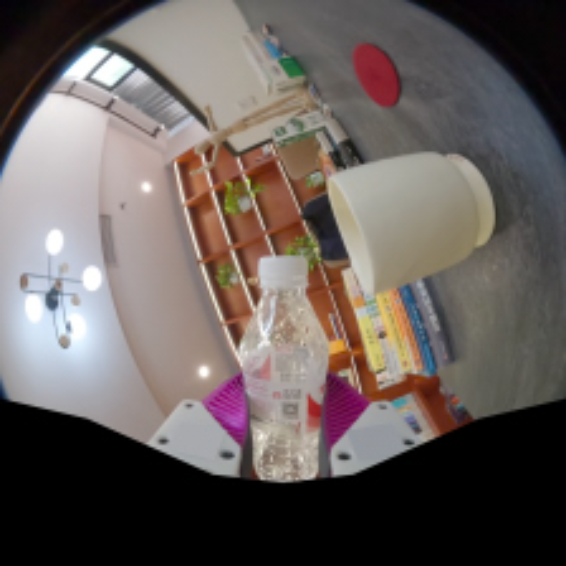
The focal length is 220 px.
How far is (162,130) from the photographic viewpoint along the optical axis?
224.8 cm

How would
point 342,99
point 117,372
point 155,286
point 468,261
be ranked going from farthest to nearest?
point 155,286, point 117,372, point 342,99, point 468,261

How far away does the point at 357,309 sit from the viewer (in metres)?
0.386

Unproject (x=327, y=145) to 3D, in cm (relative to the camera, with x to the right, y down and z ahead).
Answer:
(8.7, -27.4, 37.5)

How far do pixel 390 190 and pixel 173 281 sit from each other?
2.400 m

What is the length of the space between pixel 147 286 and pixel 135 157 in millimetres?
1664

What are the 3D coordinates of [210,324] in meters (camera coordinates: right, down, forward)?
(-0.875, 0.508, 2.524)

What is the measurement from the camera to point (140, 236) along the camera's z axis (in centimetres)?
184.0

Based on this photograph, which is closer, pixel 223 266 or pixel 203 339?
pixel 203 339

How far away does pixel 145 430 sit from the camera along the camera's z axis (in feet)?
3.496

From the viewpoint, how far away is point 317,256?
87.80 inches

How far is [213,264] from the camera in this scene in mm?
2647

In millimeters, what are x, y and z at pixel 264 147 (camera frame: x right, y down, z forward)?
(-240, -1621, 2306)

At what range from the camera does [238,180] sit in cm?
239.7

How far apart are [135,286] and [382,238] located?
80.84 inches

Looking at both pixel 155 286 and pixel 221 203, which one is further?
pixel 221 203

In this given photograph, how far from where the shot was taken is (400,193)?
0.098 m

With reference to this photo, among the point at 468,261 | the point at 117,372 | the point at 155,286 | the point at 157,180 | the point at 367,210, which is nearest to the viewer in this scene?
the point at 367,210

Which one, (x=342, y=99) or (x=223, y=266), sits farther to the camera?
(x=223, y=266)

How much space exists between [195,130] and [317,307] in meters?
2.865

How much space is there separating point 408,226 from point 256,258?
8.177 ft

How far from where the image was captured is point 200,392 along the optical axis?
1.935 m

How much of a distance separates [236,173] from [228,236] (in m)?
0.829
